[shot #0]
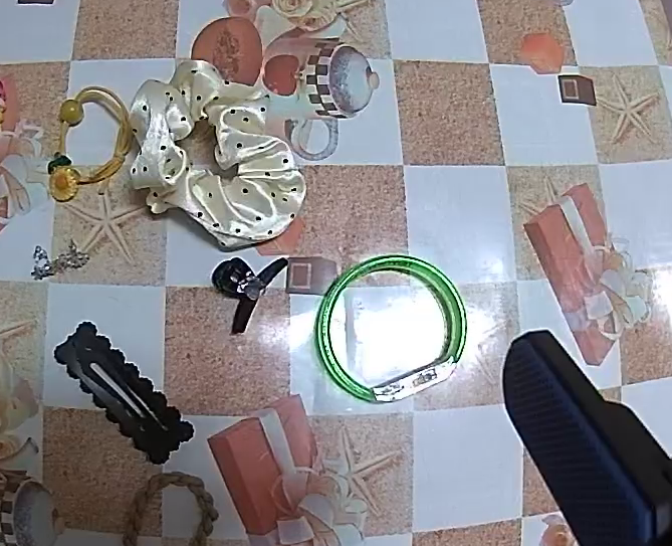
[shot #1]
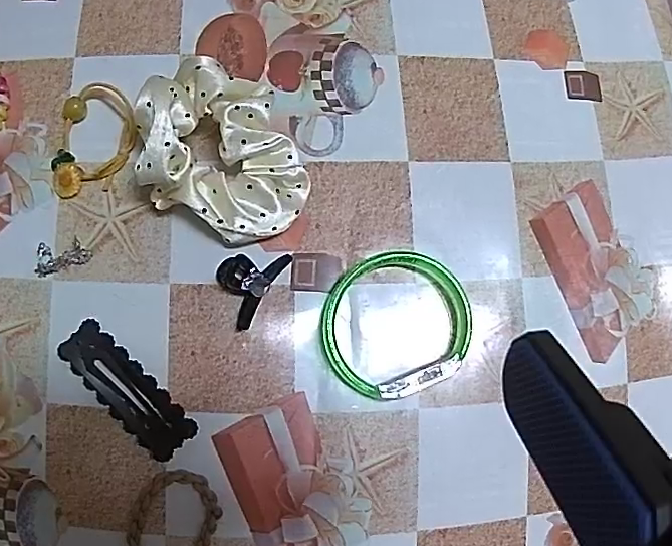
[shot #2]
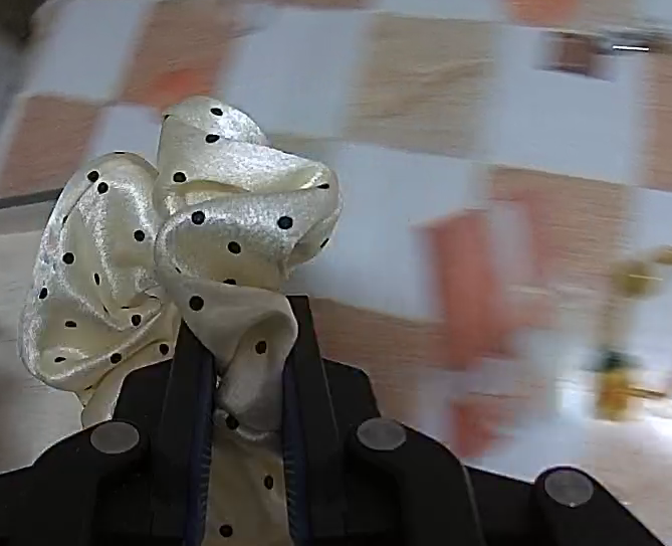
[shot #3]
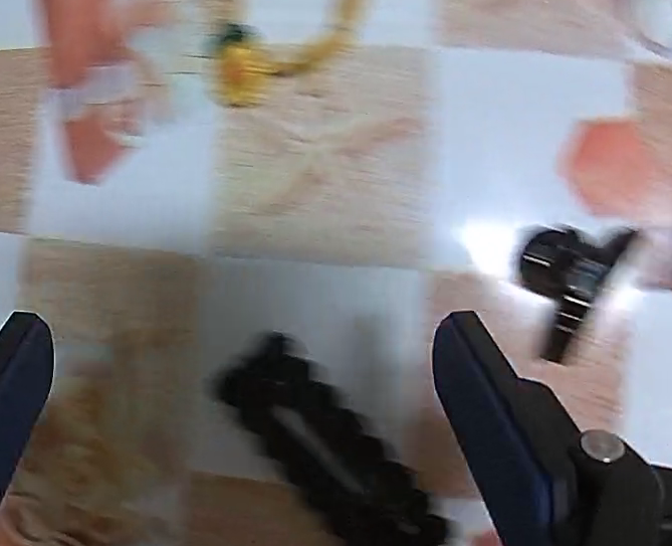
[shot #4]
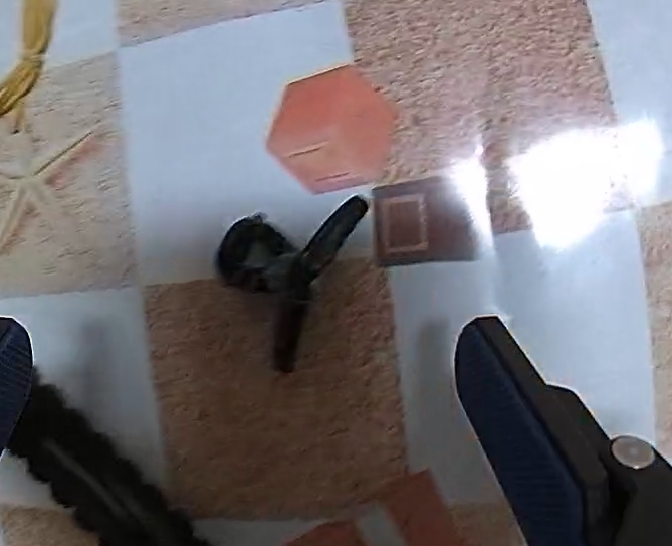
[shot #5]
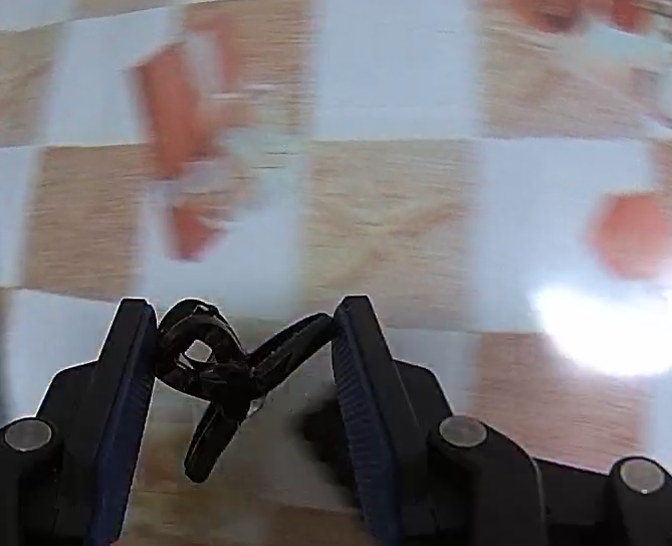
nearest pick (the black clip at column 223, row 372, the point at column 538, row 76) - The black clip at column 223, row 372.
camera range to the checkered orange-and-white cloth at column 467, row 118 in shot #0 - 13.9 inches.
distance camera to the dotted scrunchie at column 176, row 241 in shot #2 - 4.1 inches.
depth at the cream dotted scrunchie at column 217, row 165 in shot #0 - 12.5 inches.
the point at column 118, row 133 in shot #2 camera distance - 11.6 inches.
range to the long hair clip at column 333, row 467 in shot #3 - 6.8 inches.
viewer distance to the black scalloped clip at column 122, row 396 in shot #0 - 11.8 inches.
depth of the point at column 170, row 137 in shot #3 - 7.3 inches.
